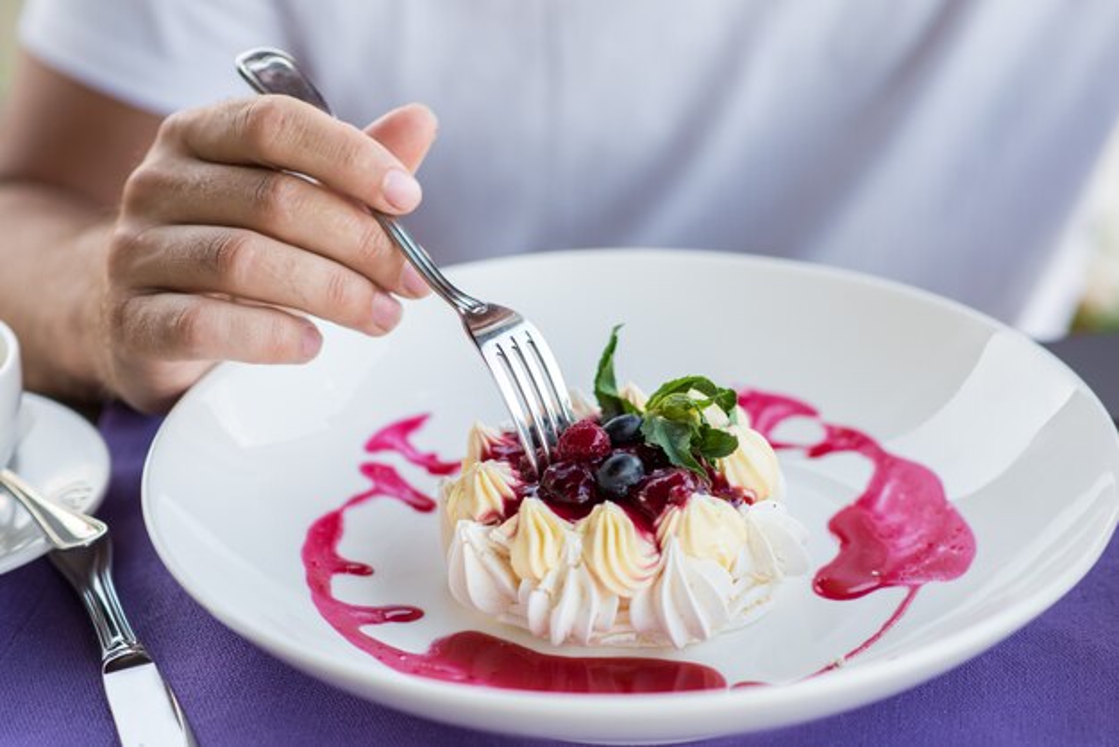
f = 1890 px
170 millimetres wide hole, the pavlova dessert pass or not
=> Yes
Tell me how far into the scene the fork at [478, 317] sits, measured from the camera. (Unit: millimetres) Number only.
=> 609
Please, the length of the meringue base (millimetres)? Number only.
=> 102
